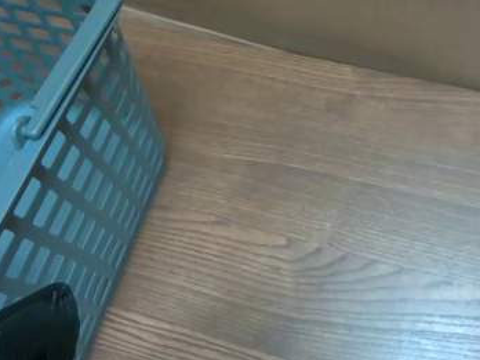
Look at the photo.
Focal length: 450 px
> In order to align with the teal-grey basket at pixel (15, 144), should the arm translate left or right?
left
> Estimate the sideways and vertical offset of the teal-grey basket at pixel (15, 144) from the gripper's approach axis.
left 18 cm, down 5 cm
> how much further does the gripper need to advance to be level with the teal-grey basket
18 cm
